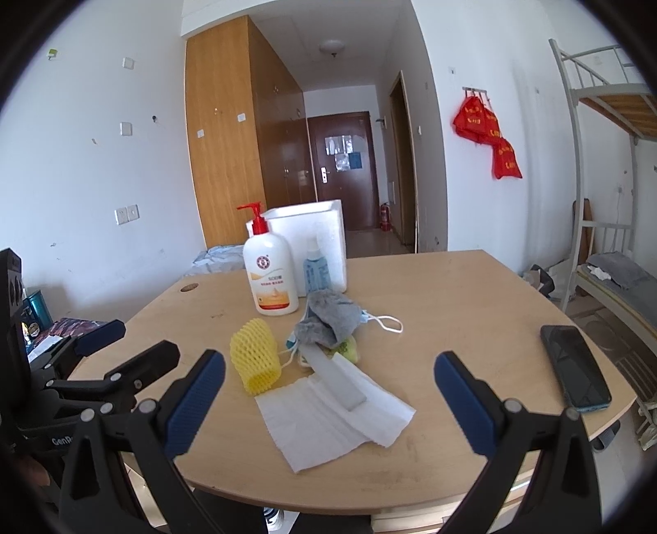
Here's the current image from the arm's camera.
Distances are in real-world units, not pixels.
The spot at (136, 392) and the spot at (292, 422): distance?
Roughly 0.17m
Depth of the spot at (136, 392) from the viewer?
Roughly 0.09m
the depth at the spot at (178, 197)?
Roughly 1.51m
Need the farther of the spot at (424, 238) and the spot at (443, 411) from the camera.
The spot at (424, 238)
Guess how far the spot at (292, 422) is from the lens.
Roughly 0.23m
Camera-to-spot at (375, 167) range?
Roughly 3.80m
In this picture, how far from the camera is the spot at (301, 91)?
Roughly 3.14m
need distance the spot at (424, 238) to the spot at (178, 197)
Roughly 2.11m
